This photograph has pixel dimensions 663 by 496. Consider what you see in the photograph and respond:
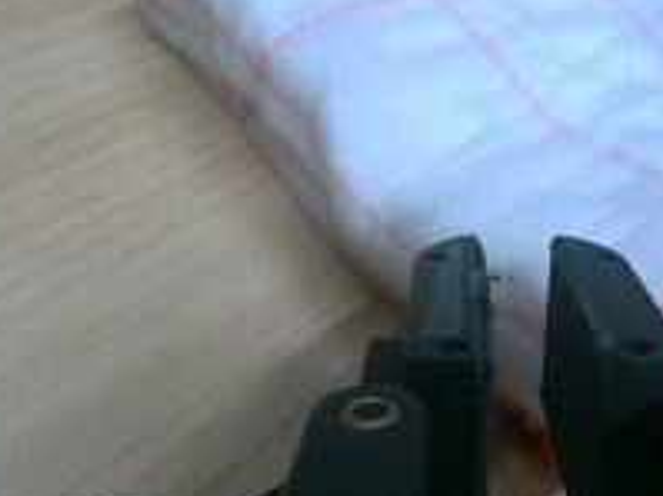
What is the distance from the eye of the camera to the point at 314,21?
14.0 centimetres

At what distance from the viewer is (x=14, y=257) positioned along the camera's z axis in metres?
0.13

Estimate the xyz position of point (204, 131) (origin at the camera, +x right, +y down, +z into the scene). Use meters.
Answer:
(-0.024, -0.023, 0.152)

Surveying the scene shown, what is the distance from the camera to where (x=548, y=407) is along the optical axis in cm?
9.1

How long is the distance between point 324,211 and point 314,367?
3.0 cm

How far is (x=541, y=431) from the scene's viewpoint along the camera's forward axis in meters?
0.10

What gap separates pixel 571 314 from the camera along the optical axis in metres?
0.08

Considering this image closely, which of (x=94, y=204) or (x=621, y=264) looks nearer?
(x=621, y=264)

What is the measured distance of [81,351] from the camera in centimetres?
12.3

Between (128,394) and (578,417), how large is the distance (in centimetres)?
7.3

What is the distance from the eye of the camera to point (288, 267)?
0.14m

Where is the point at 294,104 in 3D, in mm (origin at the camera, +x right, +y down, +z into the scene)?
(-6, -26, 136)

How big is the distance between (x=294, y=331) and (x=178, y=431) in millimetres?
25

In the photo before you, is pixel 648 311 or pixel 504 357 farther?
pixel 504 357

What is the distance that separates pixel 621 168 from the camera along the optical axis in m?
0.12

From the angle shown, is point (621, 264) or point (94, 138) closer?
point (621, 264)
